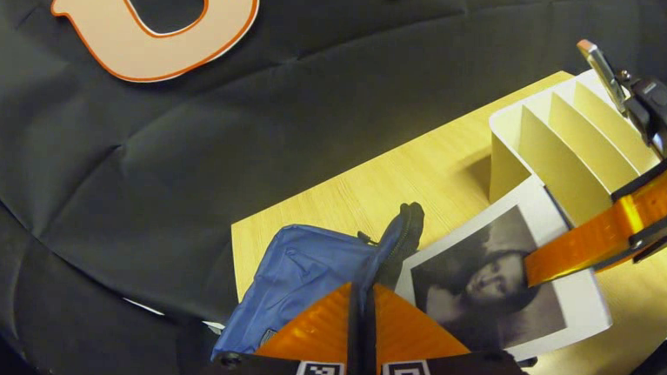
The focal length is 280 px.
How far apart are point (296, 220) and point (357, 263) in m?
0.251

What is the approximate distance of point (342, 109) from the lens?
48.7 cm

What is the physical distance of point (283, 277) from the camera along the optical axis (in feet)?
1.241

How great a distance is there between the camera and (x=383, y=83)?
1.524 ft

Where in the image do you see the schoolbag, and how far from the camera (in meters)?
[300,270], 0.382 meters

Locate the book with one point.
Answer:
(492, 287)

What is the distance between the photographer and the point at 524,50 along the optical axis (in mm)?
475

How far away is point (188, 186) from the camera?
513 mm

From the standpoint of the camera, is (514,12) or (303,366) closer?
(303,366)

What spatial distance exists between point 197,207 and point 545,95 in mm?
723

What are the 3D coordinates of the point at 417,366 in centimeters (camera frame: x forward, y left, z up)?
(6.6, -2.4, -6.3)

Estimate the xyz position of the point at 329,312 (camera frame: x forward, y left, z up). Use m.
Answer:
(0.112, 0.003, -0.063)

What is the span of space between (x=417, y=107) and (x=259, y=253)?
48.5 cm

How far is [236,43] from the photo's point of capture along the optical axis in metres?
0.332

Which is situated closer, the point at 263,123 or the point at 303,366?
the point at 303,366

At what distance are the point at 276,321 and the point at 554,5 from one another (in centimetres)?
94.1

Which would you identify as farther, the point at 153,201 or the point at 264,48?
the point at 153,201

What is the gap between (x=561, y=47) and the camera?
48.4cm

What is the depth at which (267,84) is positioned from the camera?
15.96 inches
